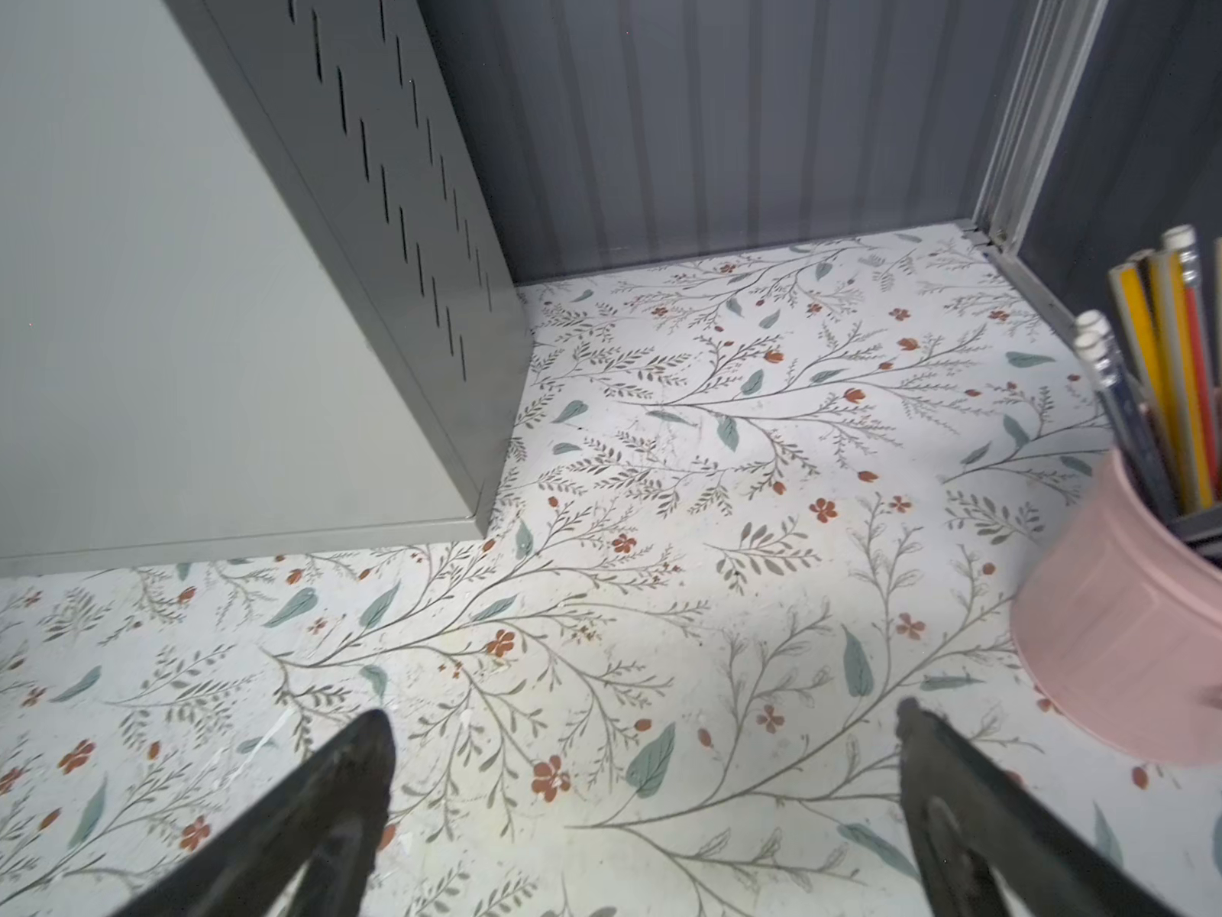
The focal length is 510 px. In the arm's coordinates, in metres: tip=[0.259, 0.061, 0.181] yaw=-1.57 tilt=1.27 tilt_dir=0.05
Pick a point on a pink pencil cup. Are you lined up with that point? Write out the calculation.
Pink pencil cup: at (1181, 635)
Where the gripper would land, going straight down: (703, 891)
Offset right in the image: about 0.171 m
Offset up in the image: about 0.049 m
Image right, in the arm's axes = (cos(yaw), sin(yaw)) = (cos(-1.57), sin(-1.57)) = (0.001, -1.000)
Image up, in the arm's axes = (-sin(yaw), cos(yaw)) = (1.000, 0.001)
Move = offset right * image right + offset up * image up = 0.171 * (0.001, -1.000) + 0.049 * (1.000, 0.001) = (0.049, -0.171) m
New position = tip + move = (0.259, 0.061) + (0.049, -0.171) = (0.308, -0.110) m
Distance to move = sqrt(0.049^2 + (-0.171)^2) = 0.178 m
Lined up (within 0.02 m)? 0.178 >= 0.02, so no
